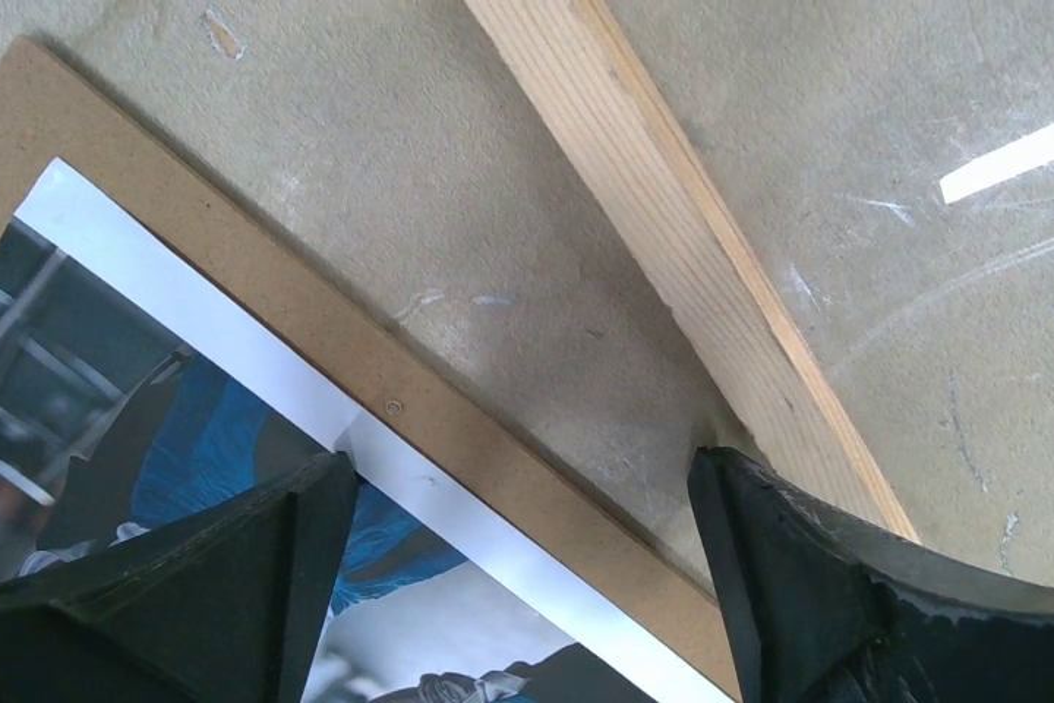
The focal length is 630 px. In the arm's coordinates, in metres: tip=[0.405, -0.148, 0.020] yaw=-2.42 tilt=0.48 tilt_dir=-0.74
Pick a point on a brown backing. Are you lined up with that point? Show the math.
Brown backing: at (44, 117)
Where the gripper would land: (527, 458)
Offset right in the image: about -0.097 m
Offset up in the image: about 0.076 m
Image right, in the arm's axes = (cos(yaw), sin(yaw)) = (cos(-2.42), sin(-2.42)) = (-0.751, -0.661)
Image up, in the arm's axes = (-sin(yaw), cos(yaw)) = (0.661, -0.751)
Move = offset right * image right + offset up * image up = -0.097 * (-0.751, -0.661) + 0.076 * (0.661, -0.751) = (0.123, 0.007) m
Target = tip + move = (0.405, -0.148) + (0.123, 0.007) = (0.528, -0.141) m
Distance to move = sqrt(0.123^2 + 0.007^2) = 0.123 m
Lined up (within 0.02 m)? 0.123 >= 0.02, so no
